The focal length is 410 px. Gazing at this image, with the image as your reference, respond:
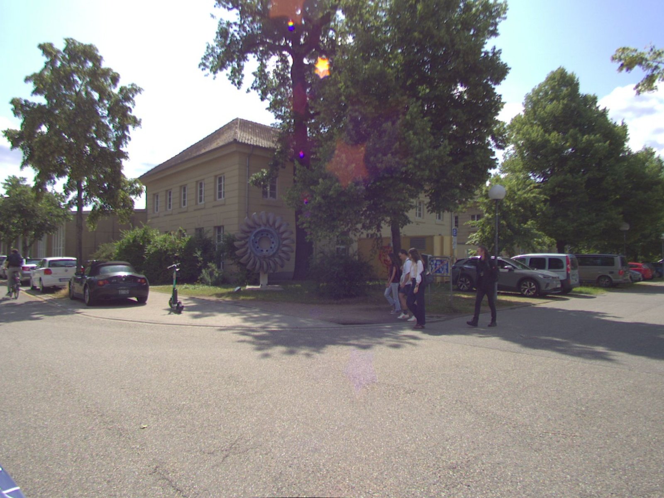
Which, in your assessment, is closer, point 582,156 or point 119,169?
point 119,169

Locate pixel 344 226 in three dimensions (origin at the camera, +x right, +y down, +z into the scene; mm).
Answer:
(362, -679, 13009)

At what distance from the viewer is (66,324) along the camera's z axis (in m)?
8.48

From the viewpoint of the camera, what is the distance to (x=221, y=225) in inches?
982

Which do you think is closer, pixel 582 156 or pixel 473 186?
pixel 473 186

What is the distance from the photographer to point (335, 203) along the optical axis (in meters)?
13.4

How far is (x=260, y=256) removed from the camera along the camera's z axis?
16.6 meters

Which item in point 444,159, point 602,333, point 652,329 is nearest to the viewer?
point 602,333

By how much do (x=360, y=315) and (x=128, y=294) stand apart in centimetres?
692

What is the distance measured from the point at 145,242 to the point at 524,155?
2577cm

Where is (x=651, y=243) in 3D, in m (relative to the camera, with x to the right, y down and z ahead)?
(28.89, -0.50, 39.51)

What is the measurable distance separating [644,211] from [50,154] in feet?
109

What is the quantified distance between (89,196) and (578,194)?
2742 cm

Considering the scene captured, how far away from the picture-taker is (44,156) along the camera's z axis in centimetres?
1367

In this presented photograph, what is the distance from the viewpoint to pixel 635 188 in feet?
90.5

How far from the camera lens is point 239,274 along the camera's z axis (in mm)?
19303

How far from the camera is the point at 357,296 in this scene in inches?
554

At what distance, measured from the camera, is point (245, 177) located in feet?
78.9

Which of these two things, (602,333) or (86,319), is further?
(86,319)

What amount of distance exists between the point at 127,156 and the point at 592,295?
67.2ft

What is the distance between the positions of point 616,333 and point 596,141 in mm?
22762

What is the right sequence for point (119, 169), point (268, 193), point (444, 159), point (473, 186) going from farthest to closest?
point (268, 193)
point (473, 186)
point (119, 169)
point (444, 159)

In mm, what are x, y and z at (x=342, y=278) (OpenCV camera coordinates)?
(316, 972, 13966)
